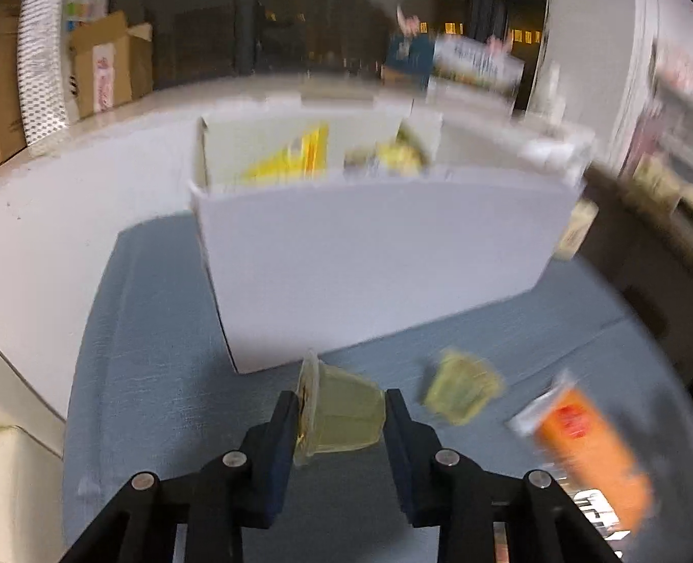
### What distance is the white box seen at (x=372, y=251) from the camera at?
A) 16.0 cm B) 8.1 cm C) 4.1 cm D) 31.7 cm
A)

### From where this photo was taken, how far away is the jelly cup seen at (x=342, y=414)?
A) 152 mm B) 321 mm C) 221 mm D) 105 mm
D)

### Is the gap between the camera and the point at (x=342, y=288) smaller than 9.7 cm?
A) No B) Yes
A)

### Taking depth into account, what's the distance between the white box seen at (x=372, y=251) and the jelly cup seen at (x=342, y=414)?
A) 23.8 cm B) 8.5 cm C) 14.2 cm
B)

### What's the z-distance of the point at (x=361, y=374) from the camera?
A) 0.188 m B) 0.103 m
A)

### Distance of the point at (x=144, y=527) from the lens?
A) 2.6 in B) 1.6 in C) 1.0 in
B)

